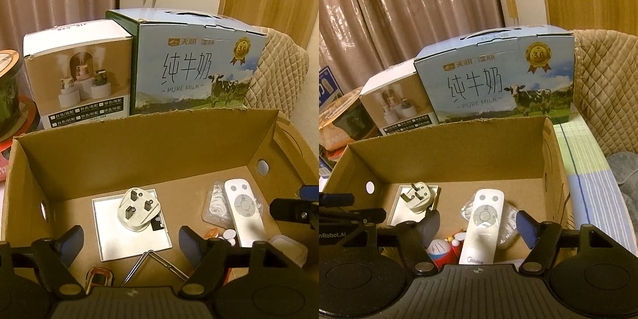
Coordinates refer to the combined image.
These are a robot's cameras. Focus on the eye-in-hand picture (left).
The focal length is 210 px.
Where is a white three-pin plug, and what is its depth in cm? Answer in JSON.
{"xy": [139, 209], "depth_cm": 25.4}
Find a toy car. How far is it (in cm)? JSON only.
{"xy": [99, 277], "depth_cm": 20.9}
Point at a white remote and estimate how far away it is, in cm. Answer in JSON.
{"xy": [245, 213], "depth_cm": 22.8}
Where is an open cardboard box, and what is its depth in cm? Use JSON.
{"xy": [137, 146], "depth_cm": 22.7}
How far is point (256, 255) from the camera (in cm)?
7.5
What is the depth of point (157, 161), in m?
0.26
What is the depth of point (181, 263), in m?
0.23
